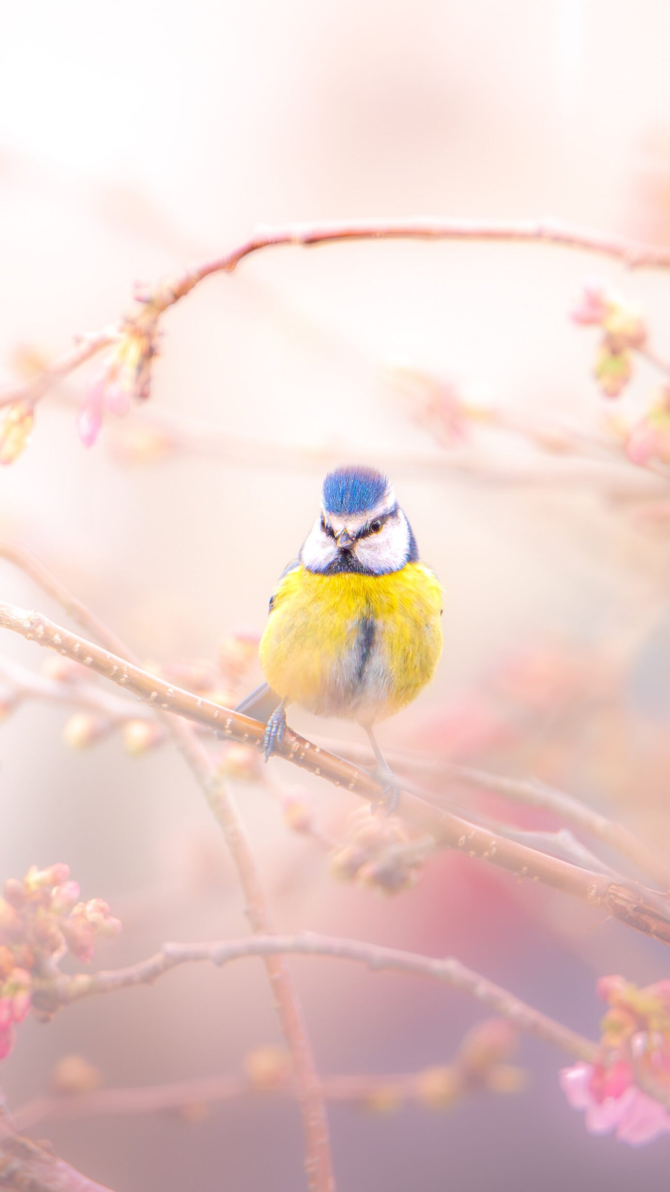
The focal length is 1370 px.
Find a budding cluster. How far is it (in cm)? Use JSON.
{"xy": [121, 374], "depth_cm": 41.4}
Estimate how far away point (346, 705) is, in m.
0.54
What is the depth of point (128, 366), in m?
0.41
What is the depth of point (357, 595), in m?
0.55
